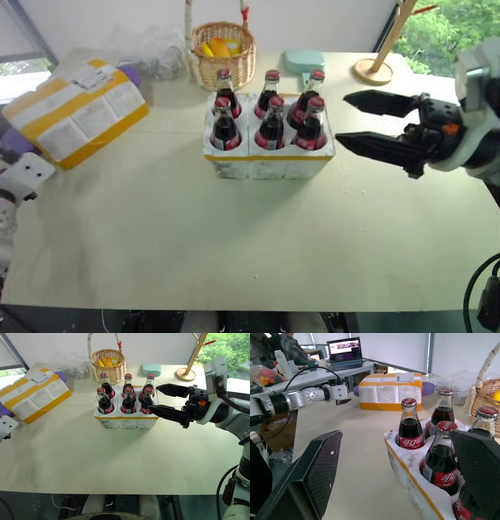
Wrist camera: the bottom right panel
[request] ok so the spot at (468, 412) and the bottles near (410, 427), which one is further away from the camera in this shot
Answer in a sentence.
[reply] As for the spot at (468, 412) and the bottles near (410, 427), the farther away is the spot at (468, 412).
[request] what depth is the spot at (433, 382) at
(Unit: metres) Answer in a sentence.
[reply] The spot at (433, 382) has a depth from the camera of 0.665 meters.
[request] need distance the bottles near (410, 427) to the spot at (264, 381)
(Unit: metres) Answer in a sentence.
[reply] Measured point to point, the bottles near (410, 427) and the spot at (264, 381) are 1.493 meters apart.
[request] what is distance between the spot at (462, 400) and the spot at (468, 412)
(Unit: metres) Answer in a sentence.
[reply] Going straight from the spot at (462, 400) to the spot at (468, 412) covers 0.073 meters.
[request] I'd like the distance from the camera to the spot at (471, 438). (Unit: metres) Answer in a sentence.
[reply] Along the camera's viewing axis, the spot at (471, 438) is 0.079 meters out.
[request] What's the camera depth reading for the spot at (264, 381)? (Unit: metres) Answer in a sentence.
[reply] The camera sees the spot at (264, 381) at a depth of 1.316 meters.
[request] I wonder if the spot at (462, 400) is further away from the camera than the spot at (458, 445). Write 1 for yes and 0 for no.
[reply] 1
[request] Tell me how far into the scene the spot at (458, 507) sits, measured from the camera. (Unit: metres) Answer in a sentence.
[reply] The spot at (458, 507) lies at roughly 0.193 meters from the camera.
